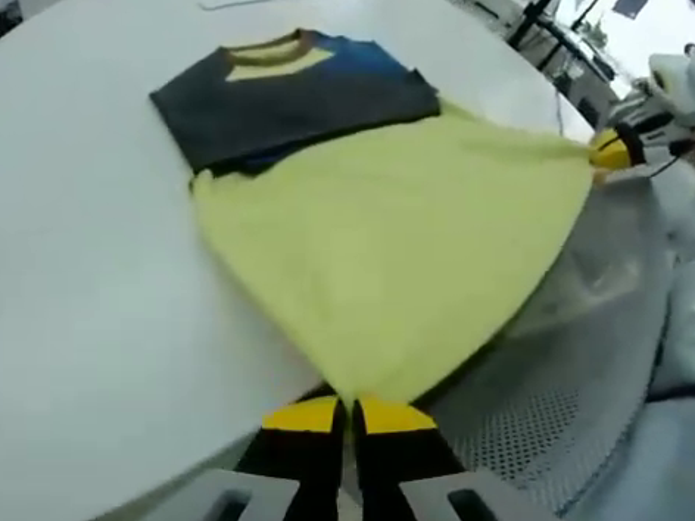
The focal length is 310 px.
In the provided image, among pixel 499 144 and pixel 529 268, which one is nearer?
pixel 529 268

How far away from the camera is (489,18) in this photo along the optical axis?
3142mm

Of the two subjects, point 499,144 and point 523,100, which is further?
point 523,100

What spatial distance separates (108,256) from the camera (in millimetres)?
199

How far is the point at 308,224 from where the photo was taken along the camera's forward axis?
0.698ft

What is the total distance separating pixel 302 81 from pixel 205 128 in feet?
0.432

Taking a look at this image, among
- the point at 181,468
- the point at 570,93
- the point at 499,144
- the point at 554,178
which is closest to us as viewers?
the point at 181,468

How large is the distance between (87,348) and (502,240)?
0.323 meters

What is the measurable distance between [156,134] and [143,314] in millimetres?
181

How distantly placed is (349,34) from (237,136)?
1.004 ft

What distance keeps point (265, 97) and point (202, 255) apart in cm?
18.7

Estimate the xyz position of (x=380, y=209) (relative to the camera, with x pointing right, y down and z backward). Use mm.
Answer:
(24, -37, -227)

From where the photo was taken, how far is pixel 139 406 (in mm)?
166

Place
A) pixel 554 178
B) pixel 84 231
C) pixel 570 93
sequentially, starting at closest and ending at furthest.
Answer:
pixel 84 231 → pixel 554 178 → pixel 570 93

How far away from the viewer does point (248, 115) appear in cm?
27.7

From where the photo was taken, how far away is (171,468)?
15.6 cm

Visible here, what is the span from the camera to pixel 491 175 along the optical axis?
0.815ft

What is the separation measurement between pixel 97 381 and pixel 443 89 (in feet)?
1.741

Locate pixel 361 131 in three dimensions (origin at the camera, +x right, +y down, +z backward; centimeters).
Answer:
(1.4, -12.8, -29.3)

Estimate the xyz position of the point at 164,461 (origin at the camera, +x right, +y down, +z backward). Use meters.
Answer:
(-0.128, 0.139, -0.156)

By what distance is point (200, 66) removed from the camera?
29.9 centimetres

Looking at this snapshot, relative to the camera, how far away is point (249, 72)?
12.25 inches

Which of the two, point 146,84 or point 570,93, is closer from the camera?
point 146,84
